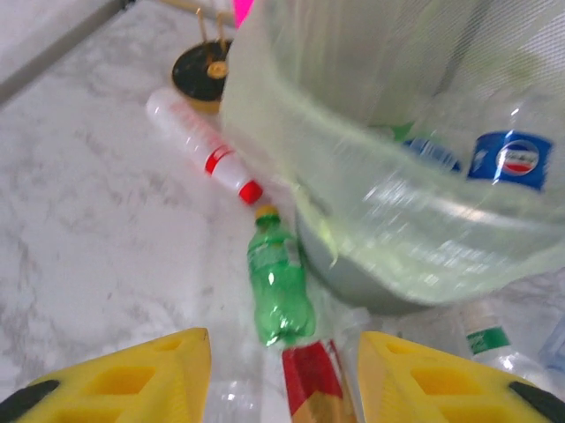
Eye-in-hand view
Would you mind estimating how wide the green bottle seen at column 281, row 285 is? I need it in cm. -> That'd be about 5.9 centimetres.
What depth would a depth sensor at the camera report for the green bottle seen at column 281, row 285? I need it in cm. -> Looks like 35.4 centimetres.
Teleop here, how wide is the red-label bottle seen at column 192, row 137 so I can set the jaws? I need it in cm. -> I'd put it at 5.0 centimetres.
